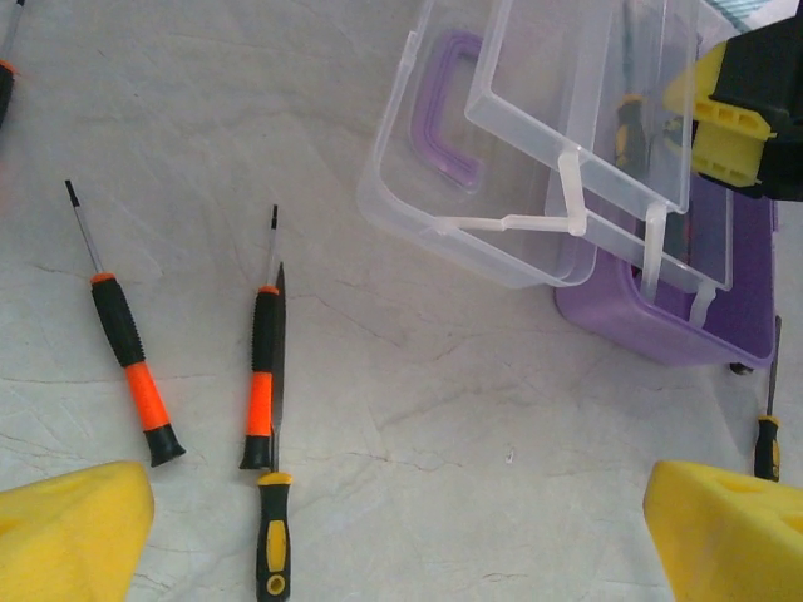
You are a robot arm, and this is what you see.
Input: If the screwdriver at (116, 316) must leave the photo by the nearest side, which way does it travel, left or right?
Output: Left.
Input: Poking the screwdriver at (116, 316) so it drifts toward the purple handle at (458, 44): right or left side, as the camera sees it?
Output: Left.
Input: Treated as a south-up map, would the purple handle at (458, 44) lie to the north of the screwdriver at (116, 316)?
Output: No.
